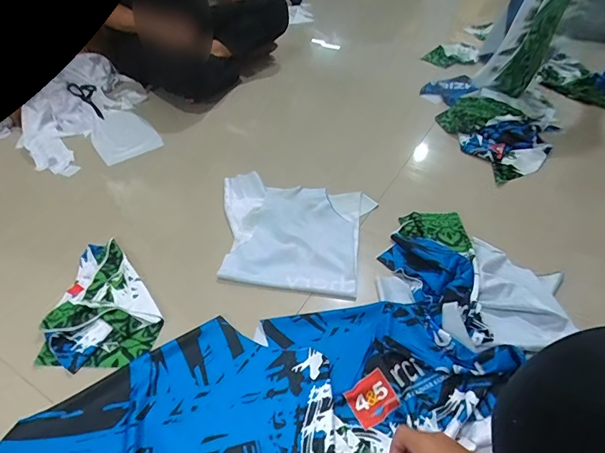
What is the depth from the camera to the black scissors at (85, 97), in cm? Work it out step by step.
Edge pixels: (66, 85), (104, 117)
Real span across the view ~ 15.3 cm
Apparent span = sqrt((104 - 66)**2 + (117 - 85)**2) = 50 px
Focal length ~ 410 px
Depth = focal length * real span / apparent span = 410 * 15.3 / 50 = 125.5 cm
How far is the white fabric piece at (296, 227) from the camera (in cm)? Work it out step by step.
Edge pixels: (225, 178), (377, 206)
Real span across the view ~ 33.6 cm
Apparent span = sqrt((377 - 225)**2 + (206 - 178)**2) = 155 px
Depth = focal length * real span / apparent span = 410 * 33.6 / 155 = 88.9 cm
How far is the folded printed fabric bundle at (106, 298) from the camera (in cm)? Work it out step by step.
Edge pixels: (111, 239), (111, 368)
Real span across the view ~ 23.2 cm
Apparent span = 368 - 239 = 129 px
Depth = focal length * real span / apparent span = 410 * 23.2 / 129 = 73.7 cm
